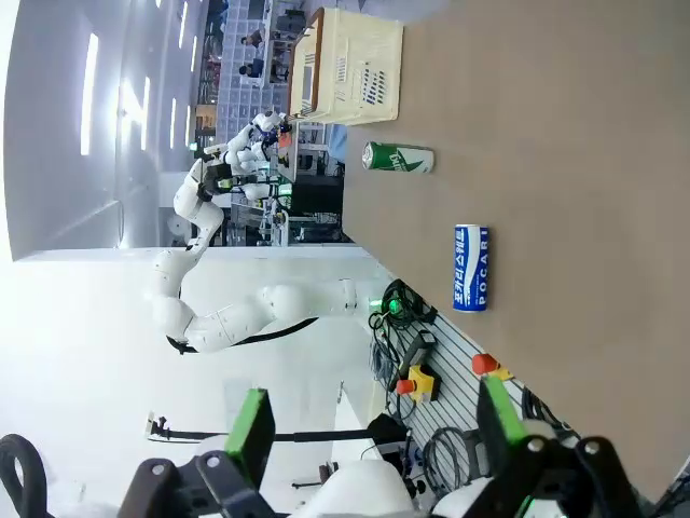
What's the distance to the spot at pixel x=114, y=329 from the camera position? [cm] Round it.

182

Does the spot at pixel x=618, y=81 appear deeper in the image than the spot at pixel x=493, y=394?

Yes.

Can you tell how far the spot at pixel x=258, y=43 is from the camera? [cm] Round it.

509

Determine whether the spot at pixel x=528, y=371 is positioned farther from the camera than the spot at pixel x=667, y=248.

Yes.

